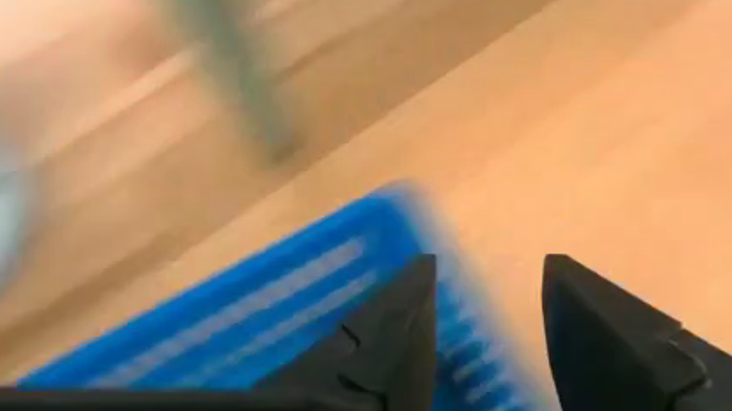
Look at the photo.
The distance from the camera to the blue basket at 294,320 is 7.9 in.
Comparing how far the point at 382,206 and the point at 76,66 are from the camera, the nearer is the point at 382,206.
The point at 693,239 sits 8.2 in from the camera.
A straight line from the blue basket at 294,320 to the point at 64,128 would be 5.9 in long.
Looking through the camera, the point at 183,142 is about 10.1 in away.
